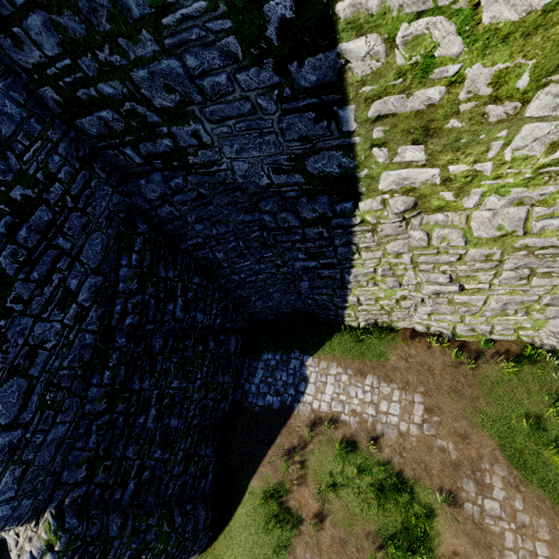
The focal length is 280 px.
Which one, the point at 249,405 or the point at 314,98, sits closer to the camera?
the point at 314,98

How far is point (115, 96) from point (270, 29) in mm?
3305

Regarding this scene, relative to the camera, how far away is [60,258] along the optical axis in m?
6.20

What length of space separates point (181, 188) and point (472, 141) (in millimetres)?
6092

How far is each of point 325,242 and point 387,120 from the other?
3.29 meters

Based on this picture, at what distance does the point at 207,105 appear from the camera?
4.92 meters

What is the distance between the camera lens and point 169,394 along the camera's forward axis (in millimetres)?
8469

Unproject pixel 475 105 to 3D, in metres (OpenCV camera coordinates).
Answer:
(2.76, -2.45, 3.93)

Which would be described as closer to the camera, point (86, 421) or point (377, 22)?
point (377, 22)

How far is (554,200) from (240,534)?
1232 centimetres

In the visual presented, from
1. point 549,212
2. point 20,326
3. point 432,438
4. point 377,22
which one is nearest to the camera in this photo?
point 377,22

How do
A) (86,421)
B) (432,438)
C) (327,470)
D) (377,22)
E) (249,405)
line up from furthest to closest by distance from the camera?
(249,405)
(327,470)
(432,438)
(86,421)
(377,22)

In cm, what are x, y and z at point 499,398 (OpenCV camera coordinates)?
(632, 343, 805)

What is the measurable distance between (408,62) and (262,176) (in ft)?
11.0

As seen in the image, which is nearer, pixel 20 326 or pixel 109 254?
pixel 20 326

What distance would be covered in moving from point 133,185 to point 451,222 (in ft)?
25.3

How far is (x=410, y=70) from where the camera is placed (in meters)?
3.73

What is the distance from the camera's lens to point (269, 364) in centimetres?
1089

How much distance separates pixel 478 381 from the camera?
8.39m

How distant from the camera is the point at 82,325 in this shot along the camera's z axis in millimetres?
6715

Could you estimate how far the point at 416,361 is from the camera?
920cm

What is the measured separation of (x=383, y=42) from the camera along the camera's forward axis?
353 centimetres

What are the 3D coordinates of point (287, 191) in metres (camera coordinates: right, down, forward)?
(0.19, -2.04, 6.48)
